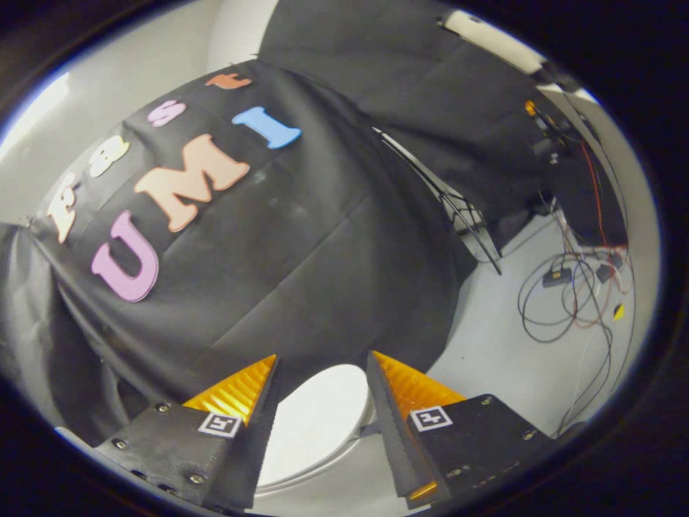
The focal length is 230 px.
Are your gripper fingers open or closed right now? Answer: Open
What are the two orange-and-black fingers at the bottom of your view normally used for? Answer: Gripping and holding objects
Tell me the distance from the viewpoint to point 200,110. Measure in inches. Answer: The depth is 28.6 in.
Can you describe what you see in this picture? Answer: Through a round wide-angle view, I see two orange-and-black gripper fingers near a white round object, with colorful letters spelling "Fast UMI" on a black cloth backdrop and loose cables on the right.
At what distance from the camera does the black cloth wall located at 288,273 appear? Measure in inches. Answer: It's 27.8 in away.
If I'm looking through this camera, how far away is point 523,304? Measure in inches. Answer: Around 21.1 in.
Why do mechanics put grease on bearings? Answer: Grease reduces friction and wear so the bearings turn smoothly and last longer.
